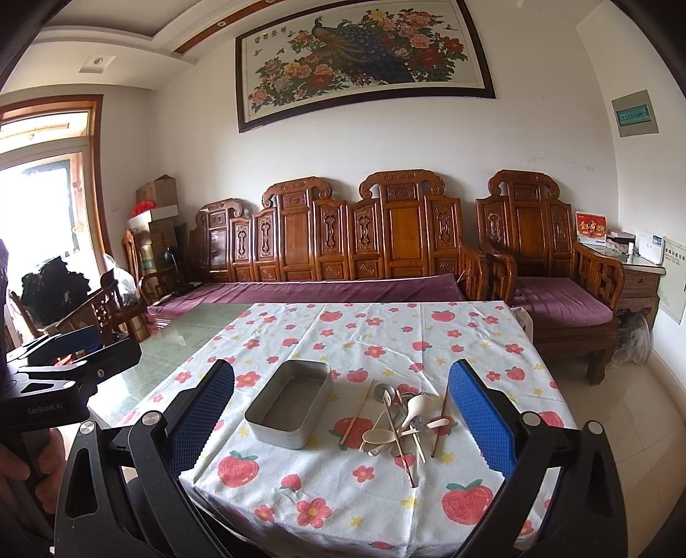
Looking at this photo, what's the depth of the spot at <320, 132>? Roughly is fine.
Answer:
1.5 m
Give me the range from the camera to the spot at <208, 284>. Roughly is fine.
Answer:
1.9 m
Give the depth of the spot at <246, 382> relative to the camera. Roughly is fine.
Answer:
0.6 m
Report the depth value at the spot at <225, 77>. Roughly is fine.
Answer:
1.5 m
What's the additional depth of the spot at <357, 83> compared with the spot at <170, 420>? Roughly is fine.
Answer:
1.2 m
the depth at the spot at <301, 273>? Roughly is fine.
Answer:
1.7 m
